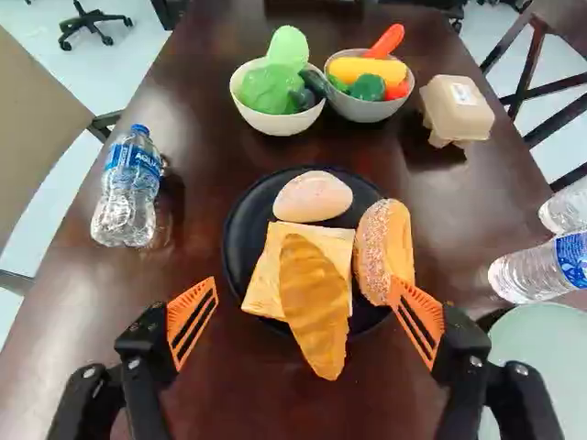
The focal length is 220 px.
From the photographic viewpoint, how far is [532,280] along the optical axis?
0.243 m

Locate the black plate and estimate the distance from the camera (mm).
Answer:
[236, 240], 295 mm

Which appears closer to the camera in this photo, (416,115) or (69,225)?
(69,225)

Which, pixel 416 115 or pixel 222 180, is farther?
pixel 416 115

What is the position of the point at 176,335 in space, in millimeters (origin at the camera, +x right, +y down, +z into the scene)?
(-71, 60, 122)

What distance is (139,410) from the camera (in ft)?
0.273

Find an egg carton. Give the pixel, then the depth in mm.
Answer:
(458, 109), 360 mm

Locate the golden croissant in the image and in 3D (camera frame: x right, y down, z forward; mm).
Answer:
(314, 303), at (10, 67, 197)

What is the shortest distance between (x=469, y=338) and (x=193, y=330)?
0.157m

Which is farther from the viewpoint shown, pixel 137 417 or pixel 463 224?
pixel 463 224

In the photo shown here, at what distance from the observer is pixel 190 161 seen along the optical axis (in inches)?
14.20

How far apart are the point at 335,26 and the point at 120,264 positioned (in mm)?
756

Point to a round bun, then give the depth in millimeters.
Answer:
[312,196], 284 millimeters

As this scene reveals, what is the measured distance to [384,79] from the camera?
0.384m

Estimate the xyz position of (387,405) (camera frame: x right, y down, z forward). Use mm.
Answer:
(90, 189, 231)

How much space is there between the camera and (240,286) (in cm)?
26.8

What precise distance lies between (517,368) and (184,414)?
0.916 feet

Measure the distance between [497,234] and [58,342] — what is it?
599 millimetres

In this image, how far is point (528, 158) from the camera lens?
410 millimetres

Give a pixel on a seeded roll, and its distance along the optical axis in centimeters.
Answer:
(384, 250), 24.6 centimeters

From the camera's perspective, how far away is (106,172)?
0.894 feet

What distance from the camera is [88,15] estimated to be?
178.2 centimetres
